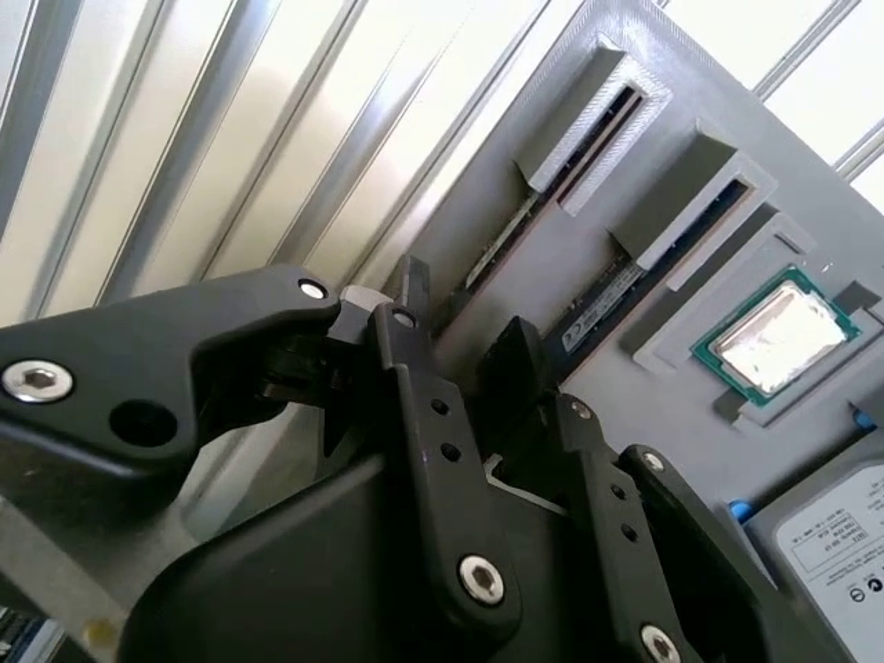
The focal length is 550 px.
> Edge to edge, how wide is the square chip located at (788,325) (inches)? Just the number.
1.5
